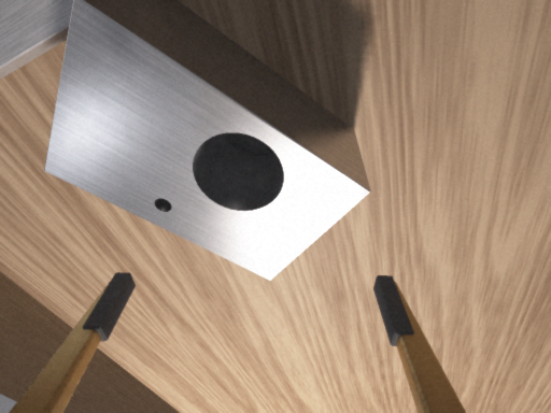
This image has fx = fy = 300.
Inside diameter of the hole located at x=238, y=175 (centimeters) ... 4.3 cm
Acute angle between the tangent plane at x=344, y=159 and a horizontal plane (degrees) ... 90 deg
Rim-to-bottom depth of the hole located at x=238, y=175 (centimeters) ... 5.7 cm
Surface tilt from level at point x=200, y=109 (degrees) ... 0 deg
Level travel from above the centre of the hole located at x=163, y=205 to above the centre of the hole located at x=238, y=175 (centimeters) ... 4.6 cm
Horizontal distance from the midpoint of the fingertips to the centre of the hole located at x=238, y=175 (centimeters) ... 1.6 cm
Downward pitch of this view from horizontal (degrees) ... 51 deg
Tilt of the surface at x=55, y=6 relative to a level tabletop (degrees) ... 0 deg
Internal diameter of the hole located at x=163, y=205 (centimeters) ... 0.9 cm
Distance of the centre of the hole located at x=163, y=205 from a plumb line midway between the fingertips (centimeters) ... 5.7 cm
